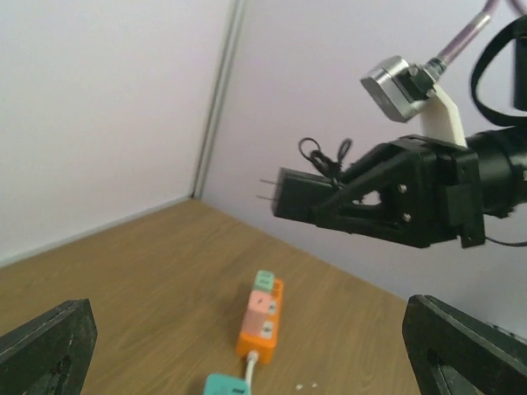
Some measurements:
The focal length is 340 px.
Operator: Check: the teal power strip at (223, 389) lies to the left of the end effector? Answer yes or no.
Robot: yes
Operator: Check: the orange power strip at (263, 342) lies to the left of the end effector? Answer yes or no.
Robot: no
Operator: I need the approach-axis distance from the fingertips to the orange power strip at (263, 342).
Robot: about 25.1cm
Operator: Going by the picture from the wrist, should the gripper shift up or shift down to point at the teal power strip at (223, 389)?
Robot: down
